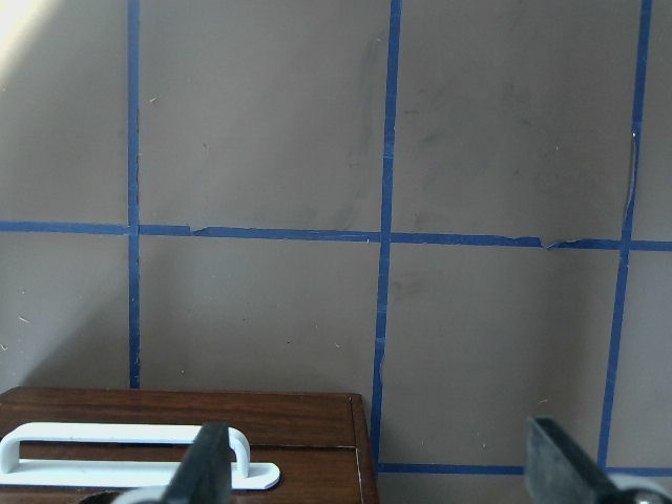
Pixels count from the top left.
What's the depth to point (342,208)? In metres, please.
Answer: Close to 0.465 m.
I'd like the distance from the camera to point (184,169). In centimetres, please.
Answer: I'd estimate 45.8 cm.
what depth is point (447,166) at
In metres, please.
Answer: Maybe 0.461 m.
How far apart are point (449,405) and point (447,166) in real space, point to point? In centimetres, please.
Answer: It comes to 23.7 cm.
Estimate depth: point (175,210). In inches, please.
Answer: The depth is 18.2 in.
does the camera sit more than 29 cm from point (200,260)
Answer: yep
